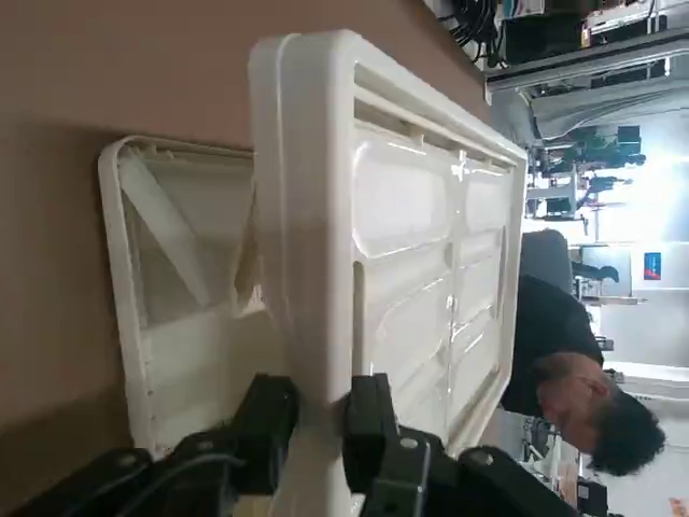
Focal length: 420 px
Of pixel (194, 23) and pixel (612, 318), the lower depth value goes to pixel (194, 23).
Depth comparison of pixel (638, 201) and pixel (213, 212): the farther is pixel (638, 201).
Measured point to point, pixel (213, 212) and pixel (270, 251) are 173 mm apart.
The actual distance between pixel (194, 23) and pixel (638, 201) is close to 7061 mm.
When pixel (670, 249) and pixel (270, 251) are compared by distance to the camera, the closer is pixel (270, 251).
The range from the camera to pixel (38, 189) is 190 mm.
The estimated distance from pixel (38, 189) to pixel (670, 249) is 7176 mm.
